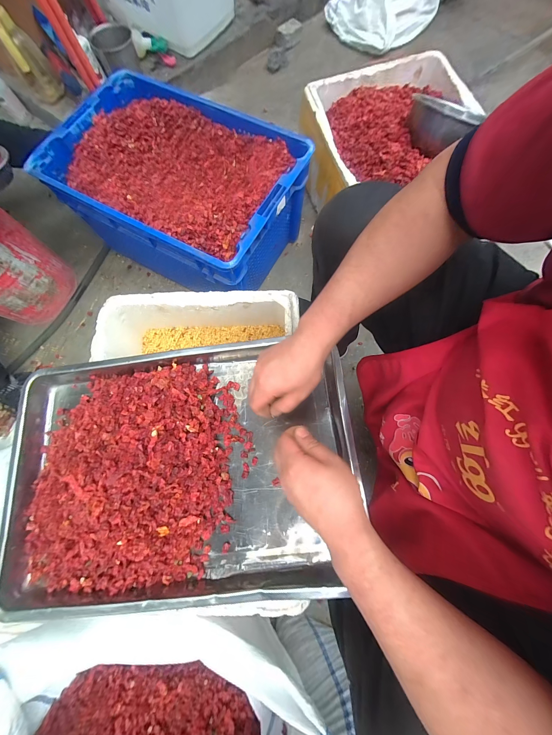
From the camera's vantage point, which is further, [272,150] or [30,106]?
[30,106]

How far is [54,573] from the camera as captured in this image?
0.419m

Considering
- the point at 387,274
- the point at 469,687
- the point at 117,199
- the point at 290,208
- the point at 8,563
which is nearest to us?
the point at 469,687

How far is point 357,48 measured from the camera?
1.234m

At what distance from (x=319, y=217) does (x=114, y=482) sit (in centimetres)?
48.9

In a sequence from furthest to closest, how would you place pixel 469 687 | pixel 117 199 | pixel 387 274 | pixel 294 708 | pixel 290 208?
pixel 290 208, pixel 117 199, pixel 294 708, pixel 387 274, pixel 469 687

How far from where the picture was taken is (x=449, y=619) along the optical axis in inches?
8.19

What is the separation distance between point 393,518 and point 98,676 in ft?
2.306

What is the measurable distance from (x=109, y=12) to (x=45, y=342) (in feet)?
4.608

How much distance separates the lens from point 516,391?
0.243 metres

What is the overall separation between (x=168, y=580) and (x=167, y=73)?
173.7 centimetres

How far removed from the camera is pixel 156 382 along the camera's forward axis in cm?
45.7

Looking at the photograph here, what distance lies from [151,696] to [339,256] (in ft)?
2.990

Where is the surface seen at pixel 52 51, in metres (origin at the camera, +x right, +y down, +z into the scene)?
(-0.895, -1.267, 1.020)

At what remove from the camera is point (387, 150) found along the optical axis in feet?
2.117

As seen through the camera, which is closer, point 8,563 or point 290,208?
point 8,563

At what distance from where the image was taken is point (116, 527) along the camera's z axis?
37.7 cm

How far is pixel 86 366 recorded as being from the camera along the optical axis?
484 millimetres

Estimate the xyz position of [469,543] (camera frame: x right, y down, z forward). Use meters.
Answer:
(0.235, 0.214, 0.309)

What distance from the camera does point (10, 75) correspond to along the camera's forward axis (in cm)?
106.9

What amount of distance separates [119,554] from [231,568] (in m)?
0.172

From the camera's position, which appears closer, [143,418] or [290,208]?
[143,418]

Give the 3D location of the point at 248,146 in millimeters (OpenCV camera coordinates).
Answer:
(-78, -615, 709)
